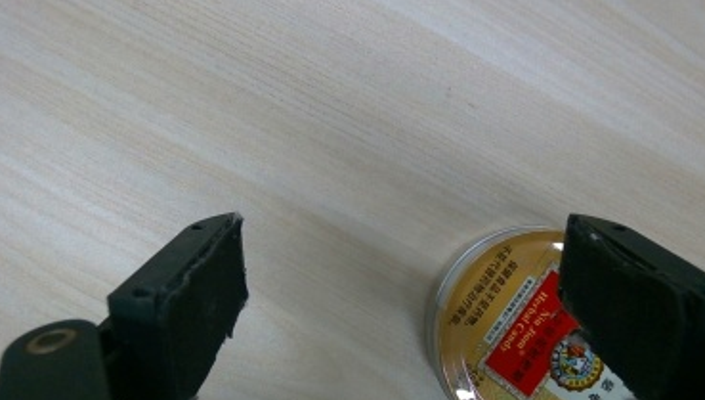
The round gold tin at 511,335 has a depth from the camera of 12 centimeters.
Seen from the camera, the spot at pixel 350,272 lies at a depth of 15 centimeters.
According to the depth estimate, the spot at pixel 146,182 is 15 centimeters from the camera.
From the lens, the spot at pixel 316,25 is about 15 centimeters away.
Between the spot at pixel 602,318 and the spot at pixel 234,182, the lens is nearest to the spot at pixel 602,318.
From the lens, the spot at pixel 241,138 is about 15 centimeters away.
